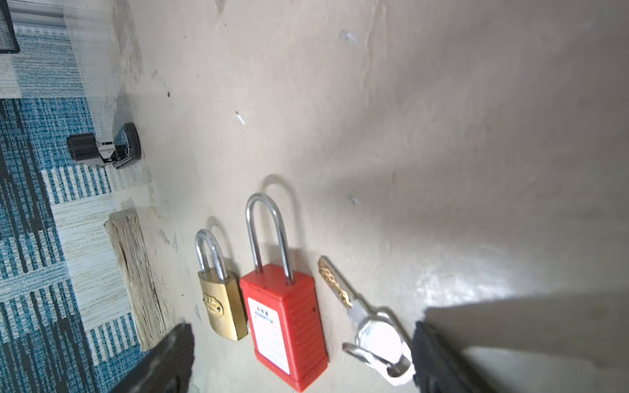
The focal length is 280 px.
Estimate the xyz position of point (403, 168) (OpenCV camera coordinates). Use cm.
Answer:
(2.8, -0.8, 8.9)

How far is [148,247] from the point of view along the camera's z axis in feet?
1.312

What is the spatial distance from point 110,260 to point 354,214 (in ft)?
2.275

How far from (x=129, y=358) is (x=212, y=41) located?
71.2 centimetres

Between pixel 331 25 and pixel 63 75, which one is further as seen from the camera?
pixel 63 75

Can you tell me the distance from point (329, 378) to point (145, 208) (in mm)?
325

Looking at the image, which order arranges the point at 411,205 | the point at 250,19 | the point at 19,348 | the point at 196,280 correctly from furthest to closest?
the point at 19,348, the point at 196,280, the point at 250,19, the point at 411,205

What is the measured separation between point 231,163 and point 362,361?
120 mm

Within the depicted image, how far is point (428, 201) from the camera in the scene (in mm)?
86

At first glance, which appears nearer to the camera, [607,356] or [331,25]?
[607,356]

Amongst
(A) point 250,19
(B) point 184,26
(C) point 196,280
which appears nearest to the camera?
(A) point 250,19

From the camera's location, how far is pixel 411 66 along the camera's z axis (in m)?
0.080

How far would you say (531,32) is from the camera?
0.061 m

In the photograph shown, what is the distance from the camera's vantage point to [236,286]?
0.193m

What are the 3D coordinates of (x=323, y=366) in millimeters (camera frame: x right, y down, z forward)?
(4, 77, 139)

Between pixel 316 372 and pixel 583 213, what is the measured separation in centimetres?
11.9

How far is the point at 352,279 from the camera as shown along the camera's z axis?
11.8cm

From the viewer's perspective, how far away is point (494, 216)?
0.075 meters

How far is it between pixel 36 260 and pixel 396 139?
0.731 metres

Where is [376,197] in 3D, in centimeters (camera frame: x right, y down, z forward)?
(2.2, 0.0, 10.0)

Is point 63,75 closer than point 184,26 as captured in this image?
No

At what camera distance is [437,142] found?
8.0 cm

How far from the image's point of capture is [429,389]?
3.47 inches
